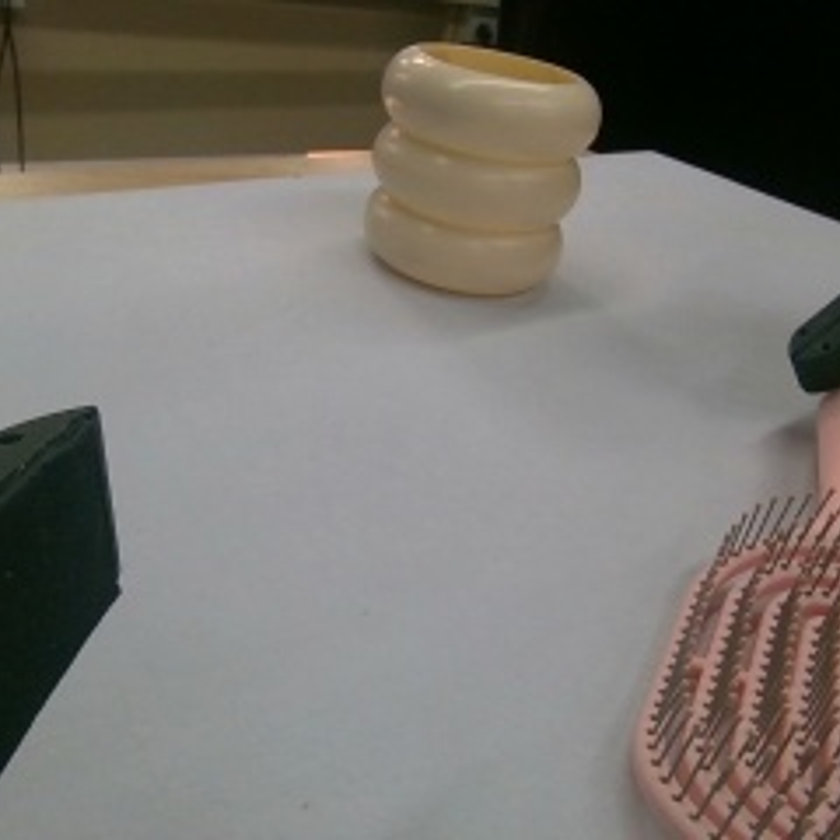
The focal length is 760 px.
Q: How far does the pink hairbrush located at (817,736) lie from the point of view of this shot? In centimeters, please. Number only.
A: 17.2
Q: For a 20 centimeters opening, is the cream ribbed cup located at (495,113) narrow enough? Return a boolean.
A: true
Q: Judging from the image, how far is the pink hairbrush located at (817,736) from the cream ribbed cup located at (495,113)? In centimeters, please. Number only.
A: 25.7
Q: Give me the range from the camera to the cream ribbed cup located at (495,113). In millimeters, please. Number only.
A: 321
